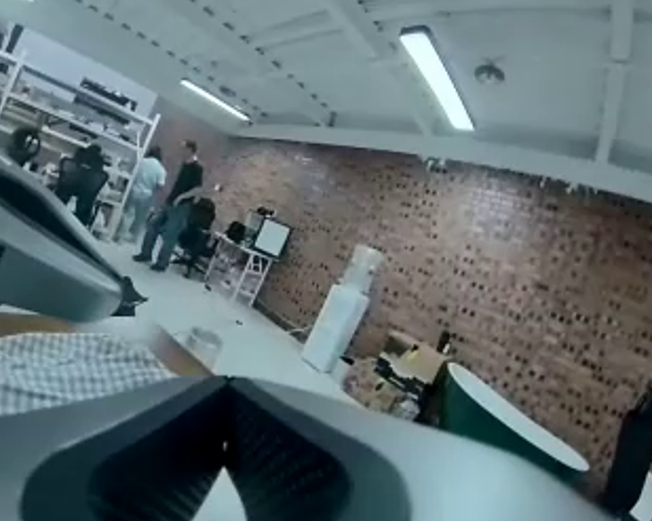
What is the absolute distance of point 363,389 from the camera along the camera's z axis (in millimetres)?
2954

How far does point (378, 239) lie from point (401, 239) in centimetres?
27.3

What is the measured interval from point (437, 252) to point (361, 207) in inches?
42.45

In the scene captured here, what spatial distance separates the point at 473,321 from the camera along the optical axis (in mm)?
3079

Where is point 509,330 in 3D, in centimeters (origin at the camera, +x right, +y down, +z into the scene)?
(168.4, 64.9, 290.8)

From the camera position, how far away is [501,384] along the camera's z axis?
2808mm

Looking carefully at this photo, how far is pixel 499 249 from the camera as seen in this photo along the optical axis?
10.288ft

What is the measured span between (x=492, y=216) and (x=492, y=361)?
1.384 m

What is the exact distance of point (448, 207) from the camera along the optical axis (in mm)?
3482

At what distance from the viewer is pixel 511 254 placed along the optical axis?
306.7cm

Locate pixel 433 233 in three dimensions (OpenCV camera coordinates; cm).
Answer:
(115.4, -27.4, 349.2)

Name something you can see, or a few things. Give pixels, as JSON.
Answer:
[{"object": "pillowcase", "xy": [66, 370]}]

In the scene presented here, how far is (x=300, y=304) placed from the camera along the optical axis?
13.207 feet

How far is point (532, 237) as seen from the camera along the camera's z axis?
3008 millimetres
